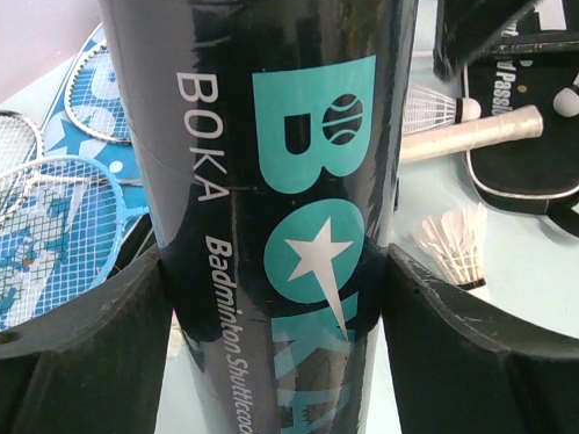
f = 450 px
Camera distance of the black BOKA shuttle tube @ x=258, y=33?
A: 4.4 in
B: 2.9 in

B

Tell me if the black cover @ x=542, y=175 is further right than the fingers.
A: No
B: Yes

B

Robot, how far are your fingertips from the white racket grip @ x=521, y=123?
A: 13.8 in
B: 7.5 in
C: 4.1 in
D: 25.3 in

A

How much approach distance remains between the fingertips and the black cover @ x=542, y=175?
A: 7.4 in
B: 33.4 in
C: 71.0 in
D: 15.7 in

A

